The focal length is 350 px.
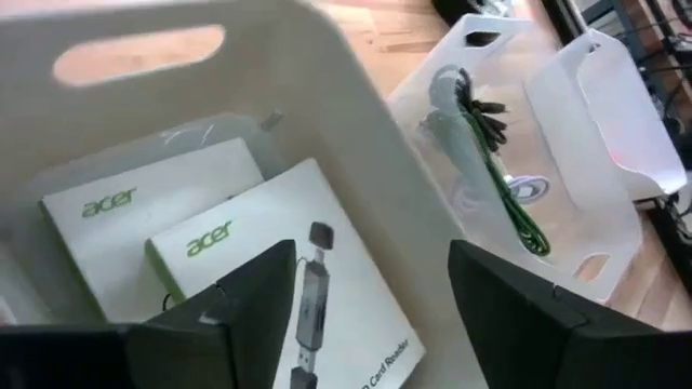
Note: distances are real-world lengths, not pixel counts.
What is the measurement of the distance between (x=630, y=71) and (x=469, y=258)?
1.737 feet

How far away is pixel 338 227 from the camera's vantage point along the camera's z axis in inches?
7.14

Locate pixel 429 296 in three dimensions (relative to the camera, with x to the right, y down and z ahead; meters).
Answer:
(0.042, 0.051, 0.179)

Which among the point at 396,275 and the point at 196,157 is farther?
the point at 396,275

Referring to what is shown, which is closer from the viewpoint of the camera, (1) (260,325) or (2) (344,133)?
(1) (260,325)

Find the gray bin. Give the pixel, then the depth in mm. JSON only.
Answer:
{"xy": [304, 65], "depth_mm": 164}

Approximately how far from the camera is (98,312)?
0.129m

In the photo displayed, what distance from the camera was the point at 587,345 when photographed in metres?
0.056

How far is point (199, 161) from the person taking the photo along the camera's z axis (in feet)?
0.526

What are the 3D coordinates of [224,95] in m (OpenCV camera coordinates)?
(-0.062, -0.052, 0.176)

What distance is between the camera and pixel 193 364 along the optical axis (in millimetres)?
45

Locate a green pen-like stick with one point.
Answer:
(508, 205)

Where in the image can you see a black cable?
(476,108)

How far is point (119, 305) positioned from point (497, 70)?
0.432m

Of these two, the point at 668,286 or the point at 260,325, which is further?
the point at 668,286

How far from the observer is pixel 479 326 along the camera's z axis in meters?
0.089

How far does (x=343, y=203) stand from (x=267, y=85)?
0.073 m

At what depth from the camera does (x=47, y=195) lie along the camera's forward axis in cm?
13.9

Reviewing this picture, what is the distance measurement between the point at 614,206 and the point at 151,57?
0.460 m

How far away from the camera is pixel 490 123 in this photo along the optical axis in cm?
31.4
